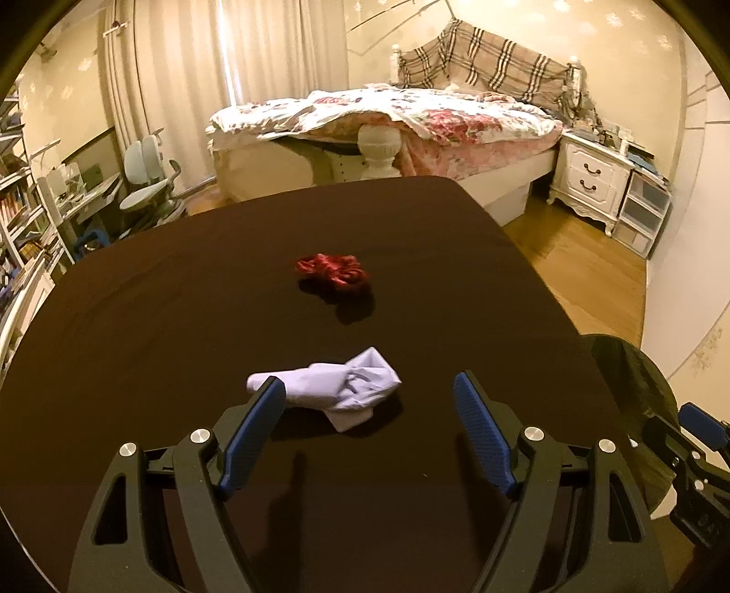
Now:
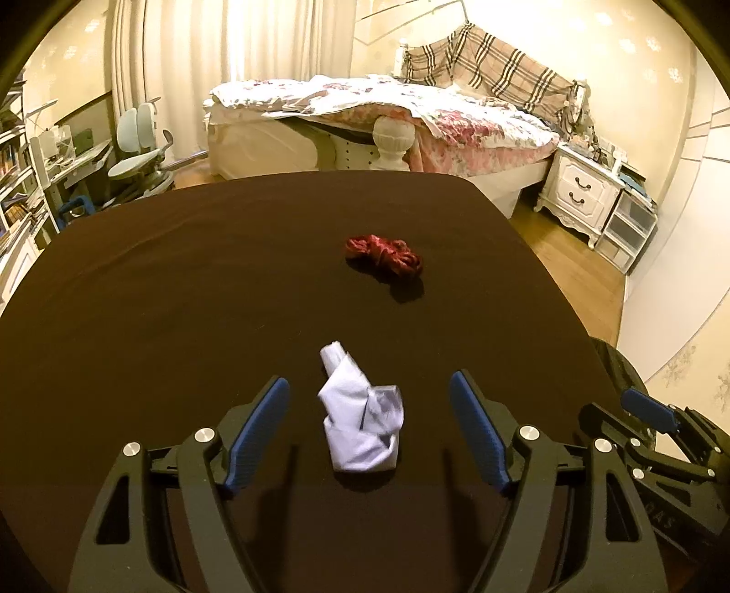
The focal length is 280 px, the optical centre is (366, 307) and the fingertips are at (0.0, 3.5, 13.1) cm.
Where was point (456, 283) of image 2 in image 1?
[414, 294]
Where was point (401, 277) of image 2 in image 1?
[346, 296]
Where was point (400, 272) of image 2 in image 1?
[341, 291]
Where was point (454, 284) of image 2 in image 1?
[411, 296]
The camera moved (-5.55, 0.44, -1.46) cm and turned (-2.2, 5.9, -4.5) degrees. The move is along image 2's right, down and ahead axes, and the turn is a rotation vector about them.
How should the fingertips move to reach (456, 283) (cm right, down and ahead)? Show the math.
Match in image 1: (414, 294)
Lens distortion: small
Corrected for the turn = (414, 294) rotated by (2.2, -5.9, 4.5) degrees = (386, 286)
Disparity in x = 386 − 456 = -70 px
Pixels from centre = 386 − 366 = 20 px
Depth = (focal length × move right − pixels from centre × move ahead) ÷ disparity = (280 × (-5.55) − 20 × (-1.46)) ÷ (-70) = (-1554 − (-29.2)) ÷ (-70) = -1524.8 ÷ (-70) = 21.8 cm
Right of the camera ≈ 7.3 cm
Down from the camera ≈ -1.9 cm
From the fingertips = (right, down, depth) − fingertips = (7.3, -1.9, 21.8) − (0.0, 3.5, 13.1) = (7.3, -5.4, 8.7) cm
Would the fingertips close on that exact spot? no
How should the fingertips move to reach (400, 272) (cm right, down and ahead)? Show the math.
Match in image 1: (341, 291)
Lens distortion: small
Corrected for the turn = (341, 291) rotated by (2.2, -5.9, 4.5) degrees = (313, 277)
Disparity in x = 313 − 400 = -87 px
Pixels from centre = 313 − 366 = -53 px
Depth = (focal length × move right − pixels from centre × move ahead) ÷ disparity = (280 × (-5.55) − (-53) × (-1.46)) ÷ (-87) = (-1554 − 77.38) ÷ (-87) = -1631.38 ÷ (-87) = 18.8 cm
Right of the camera = (x − centre x) × depth ÷ focal length = (400 − 366) × 18.8 ÷ 280 = 2.3 cm
Down from the camera = (y − centre y) × depth ÷ focal length = (272 − 307) × 18.8 ÷ 280 = -2.4 cm
From the fingertips = (right, down, depth) − fingertips = (2.3, -2.4, 18.8) − (0.0, 3.5, 13.1) = (2.3, -5.9, 5.7) cm
Would the fingertips close on that exact spot? no
